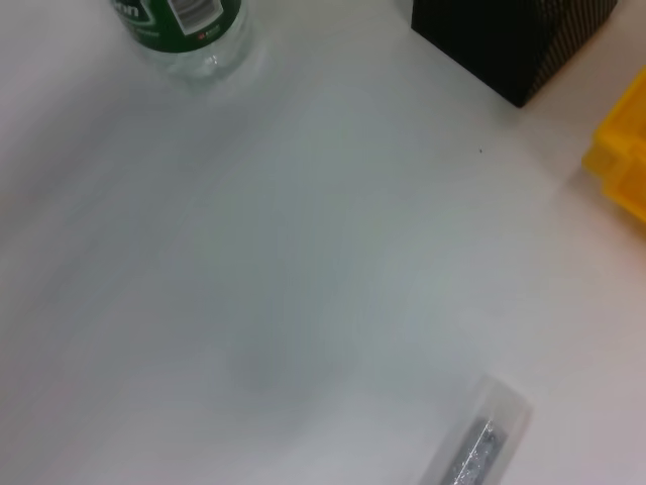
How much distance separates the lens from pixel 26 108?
31.9 centimetres

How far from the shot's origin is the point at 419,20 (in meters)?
0.303

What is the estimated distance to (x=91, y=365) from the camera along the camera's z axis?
11.00 inches

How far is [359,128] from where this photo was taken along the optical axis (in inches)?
11.88

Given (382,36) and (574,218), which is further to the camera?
(382,36)

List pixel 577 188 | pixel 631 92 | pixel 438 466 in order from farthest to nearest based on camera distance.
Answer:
pixel 577 188 > pixel 438 466 > pixel 631 92

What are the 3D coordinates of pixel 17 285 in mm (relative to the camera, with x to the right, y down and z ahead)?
(-148, 20, 292)

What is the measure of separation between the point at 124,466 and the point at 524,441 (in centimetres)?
17.0

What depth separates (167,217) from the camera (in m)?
0.296

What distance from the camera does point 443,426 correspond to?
0.261 metres

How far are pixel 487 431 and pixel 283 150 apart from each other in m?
0.160

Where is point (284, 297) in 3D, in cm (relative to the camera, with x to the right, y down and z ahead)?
(-2.1, 2.5, 28.1)

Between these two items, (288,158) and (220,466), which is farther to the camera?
(288,158)

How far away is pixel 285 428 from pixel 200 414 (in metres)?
0.038

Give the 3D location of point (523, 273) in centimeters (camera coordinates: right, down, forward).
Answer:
(8.7, 1.3, 27.7)

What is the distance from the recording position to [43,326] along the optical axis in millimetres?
286

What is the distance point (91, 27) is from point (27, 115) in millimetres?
58

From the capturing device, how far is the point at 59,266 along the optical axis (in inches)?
11.56

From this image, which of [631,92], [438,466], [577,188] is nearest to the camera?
[631,92]

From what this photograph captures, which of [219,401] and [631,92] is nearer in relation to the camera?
[631,92]

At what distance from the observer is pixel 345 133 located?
11.88 inches

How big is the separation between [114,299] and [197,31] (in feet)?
0.421

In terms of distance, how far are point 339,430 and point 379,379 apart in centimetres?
2.8
